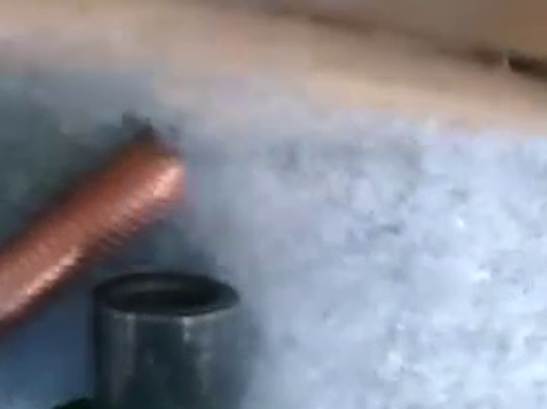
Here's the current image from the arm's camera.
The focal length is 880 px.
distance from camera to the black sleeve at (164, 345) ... 9.7 cm
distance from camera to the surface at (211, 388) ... 10.1 cm
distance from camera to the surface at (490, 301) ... 11.8 cm
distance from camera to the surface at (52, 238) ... 10.6 cm
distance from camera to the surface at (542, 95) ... 6.5 cm
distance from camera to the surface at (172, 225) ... 11.4 cm
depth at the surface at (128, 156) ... 10.7 cm
